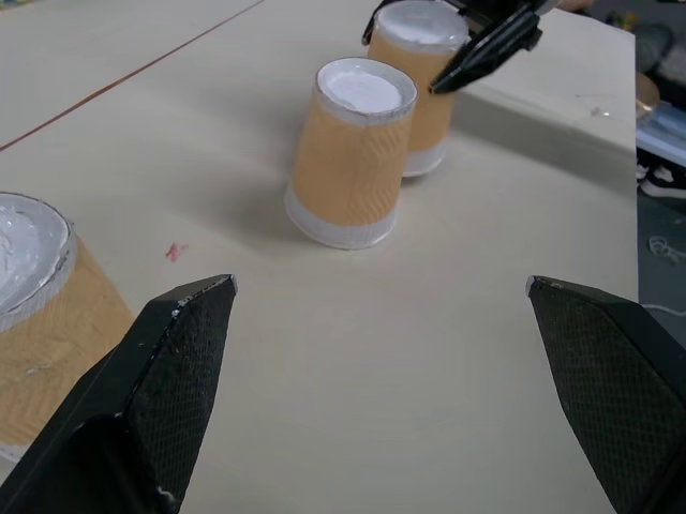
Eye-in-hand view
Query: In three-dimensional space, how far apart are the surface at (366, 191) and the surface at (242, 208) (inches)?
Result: My estimate is 3in.
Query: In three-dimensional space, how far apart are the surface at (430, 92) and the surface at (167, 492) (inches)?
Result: My estimate is 9in.
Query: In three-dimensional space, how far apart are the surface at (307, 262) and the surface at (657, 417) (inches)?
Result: My estimate is 7in.
